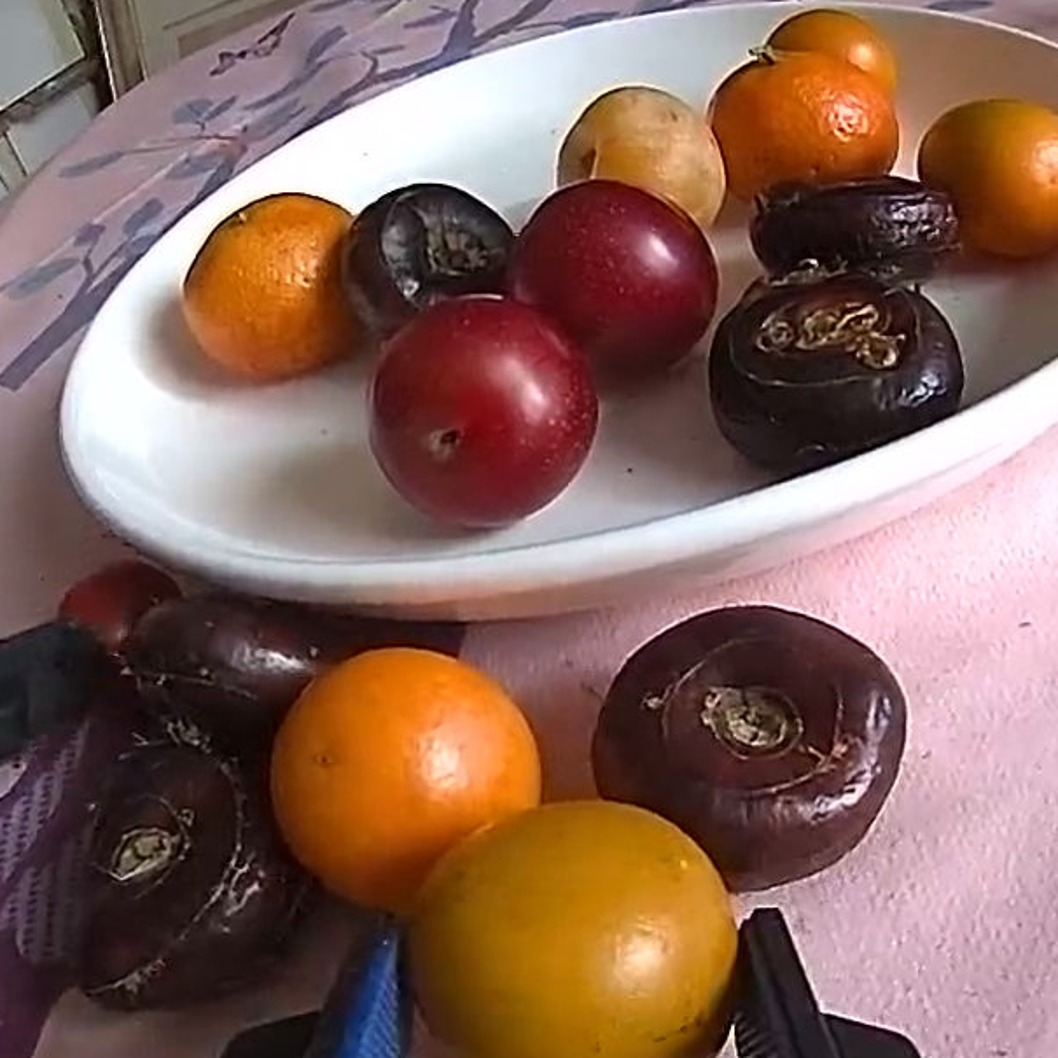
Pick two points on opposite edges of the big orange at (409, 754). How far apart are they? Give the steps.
Physical span ~ 3.5 cm
Endpoints: (290, 850), (498, 684)
Apparent span = sqrt((498 - 290)**2 + (850 - 684)**2) = 266 px
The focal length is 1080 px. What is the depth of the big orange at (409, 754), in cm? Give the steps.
Distance from the camera = focal length * physical span / apparent span = 1080 * 3.5 / 266 = 14.2 cm
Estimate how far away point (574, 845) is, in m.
0.11
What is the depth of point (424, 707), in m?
0.14
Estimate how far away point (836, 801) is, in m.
0.13
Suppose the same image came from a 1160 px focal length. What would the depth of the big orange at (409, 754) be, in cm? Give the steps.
Distance from the camera = focal length * physical span / apparent span = 1160 * 3.5 / 266 = 15.3 cm
